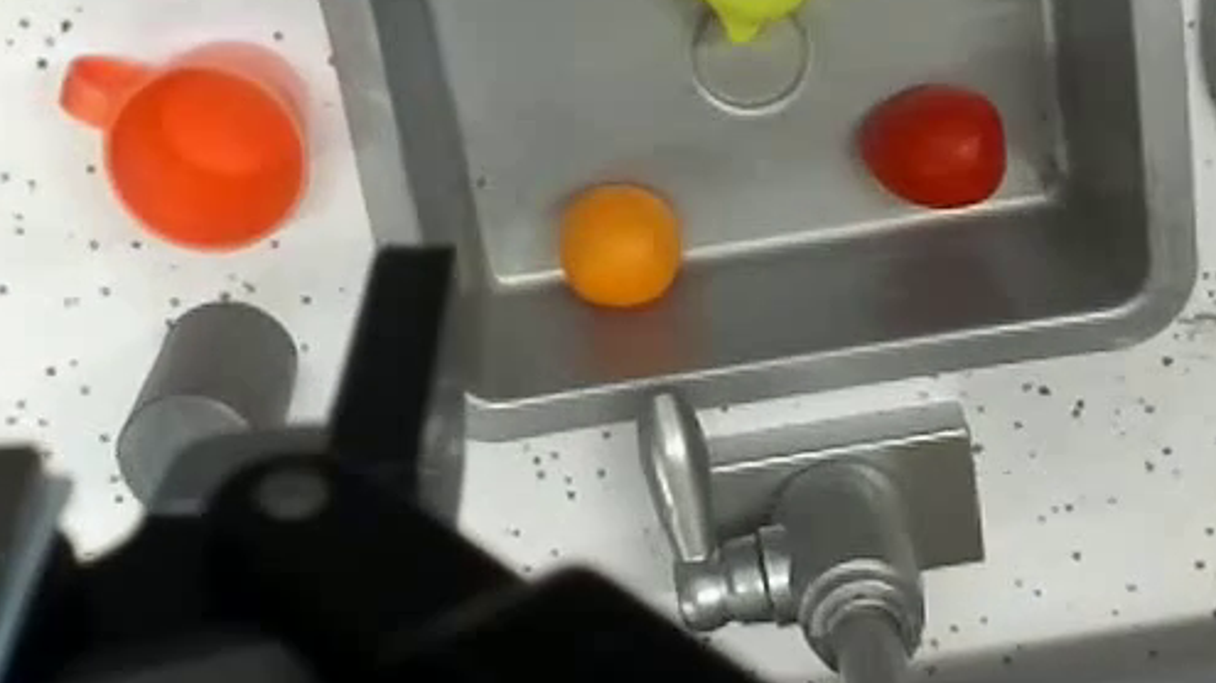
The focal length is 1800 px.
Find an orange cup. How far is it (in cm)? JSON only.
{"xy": [200, 116], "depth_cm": 49.5}
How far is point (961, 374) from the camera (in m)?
0.57
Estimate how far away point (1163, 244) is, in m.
0.56
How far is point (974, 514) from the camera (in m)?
0.57
